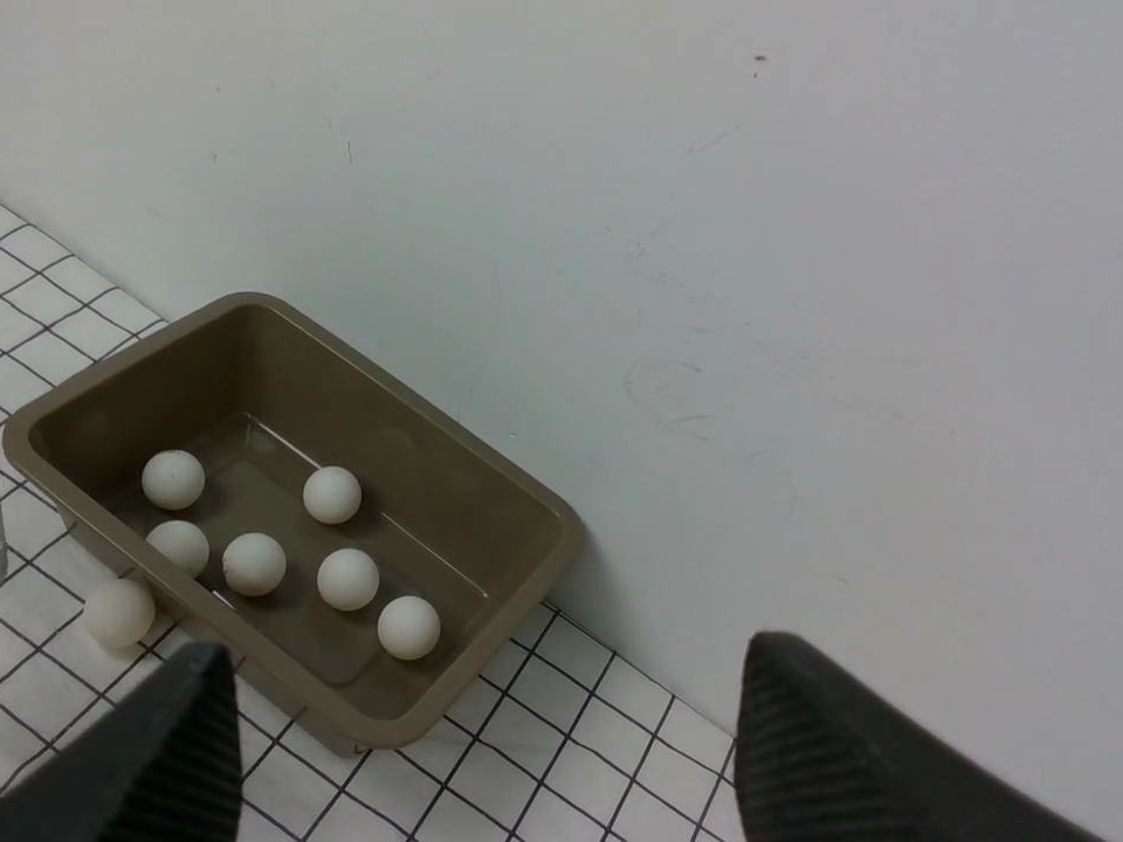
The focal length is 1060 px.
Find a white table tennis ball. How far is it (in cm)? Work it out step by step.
Position in the image: (348, 580)
Opposite edges: (325, 601), (370, 557)
Apparent size = sqrt((370 - 325)^2 + (601 - 557)^2) = 63 px
Real size ≈ 4.0 cm
Distance from the camera = focal length * real size / apparent size = 1060 * 4.0 / 63 = 67.3 cm
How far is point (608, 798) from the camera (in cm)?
65.8
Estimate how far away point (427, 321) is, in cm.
68.6
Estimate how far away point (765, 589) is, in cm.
64.0
